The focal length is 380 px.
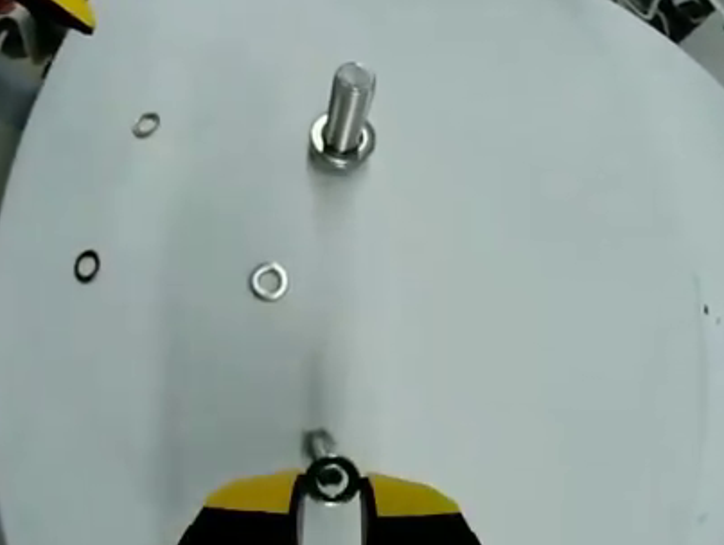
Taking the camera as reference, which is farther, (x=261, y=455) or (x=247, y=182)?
(x=247, y=182)

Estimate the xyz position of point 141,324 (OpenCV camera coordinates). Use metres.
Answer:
(-0.112, 0.025, 0.170)

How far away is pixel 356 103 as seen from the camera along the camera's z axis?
15.9cm

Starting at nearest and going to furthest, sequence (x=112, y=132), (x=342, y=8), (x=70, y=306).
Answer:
(x=70, y=306), (x=112, y=132), (x=342, y=8)

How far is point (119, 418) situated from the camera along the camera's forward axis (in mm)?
156

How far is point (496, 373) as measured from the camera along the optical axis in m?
0.20

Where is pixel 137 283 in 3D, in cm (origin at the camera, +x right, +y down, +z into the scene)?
(-11.7, 0.4, 17.5)

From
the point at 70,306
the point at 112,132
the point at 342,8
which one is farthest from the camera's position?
the point at 342,8

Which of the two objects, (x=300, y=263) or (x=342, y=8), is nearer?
(x=300, y=263)

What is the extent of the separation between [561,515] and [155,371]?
0.26 meters

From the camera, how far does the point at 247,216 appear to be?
0.639 feet

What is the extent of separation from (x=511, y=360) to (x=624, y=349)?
10.6 cm

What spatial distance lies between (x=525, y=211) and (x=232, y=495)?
0.23 metres

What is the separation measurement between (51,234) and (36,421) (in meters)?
0.11

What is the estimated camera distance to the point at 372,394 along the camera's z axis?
183 mm

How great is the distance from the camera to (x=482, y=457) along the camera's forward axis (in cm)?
18.6

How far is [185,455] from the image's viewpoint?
158 mm

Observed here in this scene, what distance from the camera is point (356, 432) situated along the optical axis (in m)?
0.18

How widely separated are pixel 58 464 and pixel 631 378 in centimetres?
37.4

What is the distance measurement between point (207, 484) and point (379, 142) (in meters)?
0.21

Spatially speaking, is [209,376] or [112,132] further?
[112,132]

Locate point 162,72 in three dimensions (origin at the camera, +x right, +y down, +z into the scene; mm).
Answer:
(-131, -142, 211)

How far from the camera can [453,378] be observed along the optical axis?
19.3 cm
